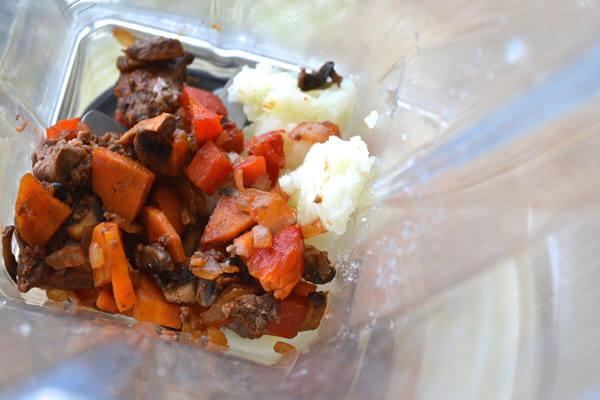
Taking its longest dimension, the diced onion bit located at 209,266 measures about 1.6cm.
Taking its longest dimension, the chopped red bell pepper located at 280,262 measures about 2.4cm.
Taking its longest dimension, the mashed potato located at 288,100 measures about 5.1cm.
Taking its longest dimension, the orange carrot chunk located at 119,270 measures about 2.6cm.
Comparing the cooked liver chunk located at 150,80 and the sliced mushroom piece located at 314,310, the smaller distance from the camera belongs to the sliced mushroom piece.
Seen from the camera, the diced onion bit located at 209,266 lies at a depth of 18.2cm.
